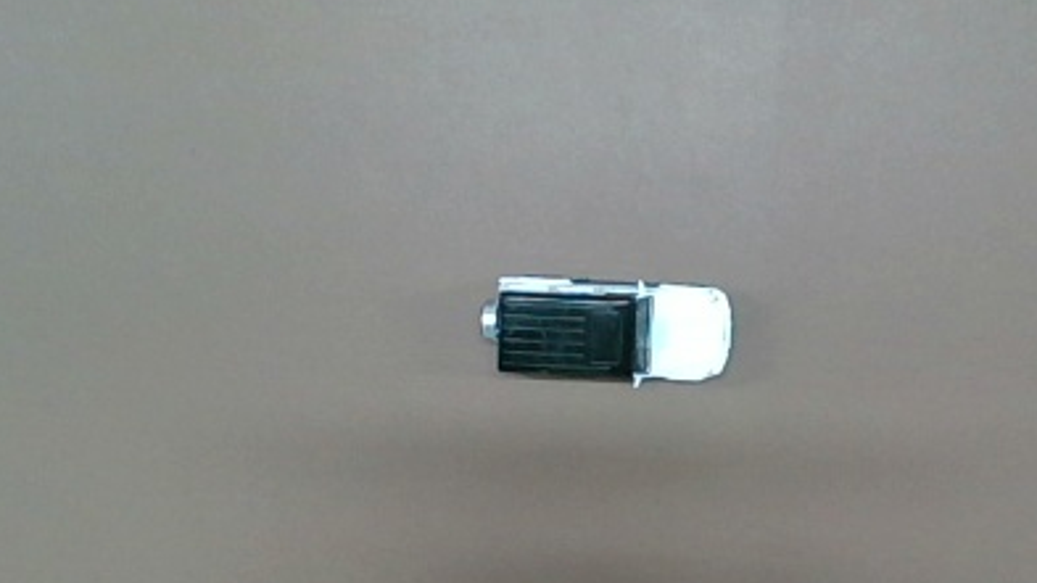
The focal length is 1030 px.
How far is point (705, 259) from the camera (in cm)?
56.8
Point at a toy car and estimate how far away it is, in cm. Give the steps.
Location: (581, 328)
Edges: (483, 325), (728, 339)
Size in the image = √((728 - 483)² + (339 - 325)²) = 245 px
True size ≈ 13.1 cm
Distance = focal length × true size / size in the image = 1030 × 13.1 / 245 = 55.1 cm
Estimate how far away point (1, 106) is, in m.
0.55
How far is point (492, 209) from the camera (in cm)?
56.2
